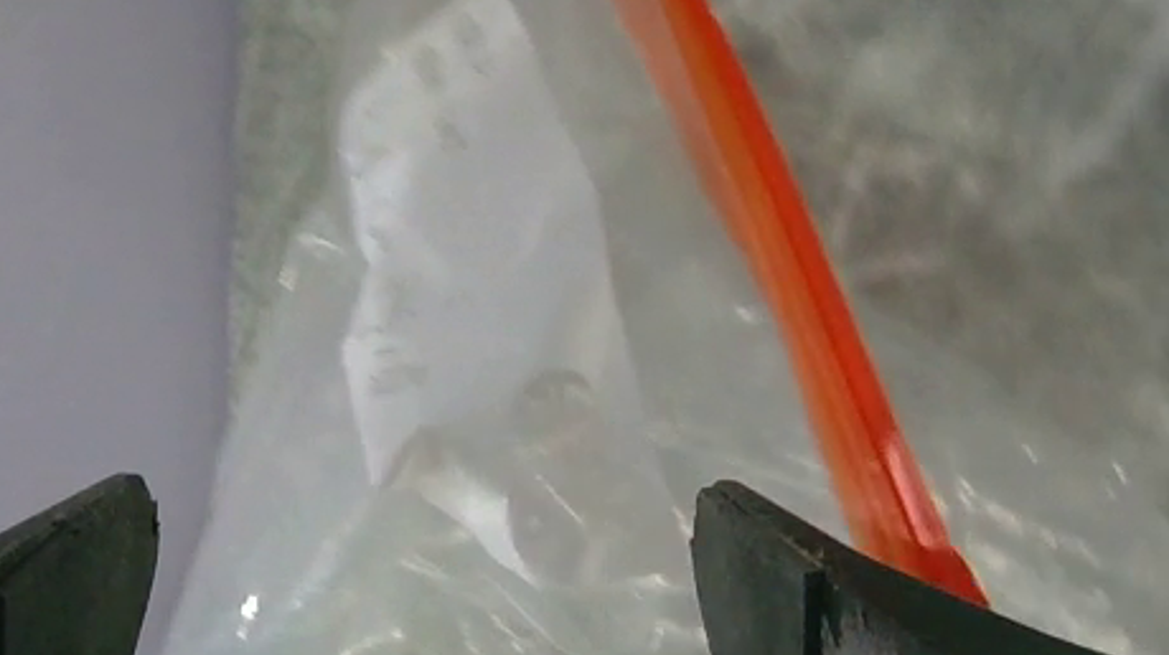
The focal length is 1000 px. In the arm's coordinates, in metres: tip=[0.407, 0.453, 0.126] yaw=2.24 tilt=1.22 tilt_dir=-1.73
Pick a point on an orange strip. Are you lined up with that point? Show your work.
Orange strip: at (885, 498)
Spot straight below the gripper: (912, 434)
Error right in the image ≈ 0.040 m (measured parallel to the ground, though from here the point appears left of the landing spot)
Error up in the image ≈ 0.002 m
Image right, in the arm's axes = (cos(yaw), sin(yaw)) = (cos(2.24), sin(2.24)) = (-0.620, 0.784)
Image up, in the arm's axes = (-sin(yaw), cos(yaw)) = (-0.784, -0.620)
Move = error right × image right + error up × image up = 0.040 × (-0.620, 0.784) + 0.002 × (-0.784, -0.620) = (-0.026, 0.030) m
Goal = tip + move = (0.407, 0.453) + (-0.026, 0.030) = (0.381, 0.483) m
Length of the move = √((-0.026)² + 0.030²) = 0.040 m
Lined up (within 0.02 m)? 0.040 ≥ 0.02, so no
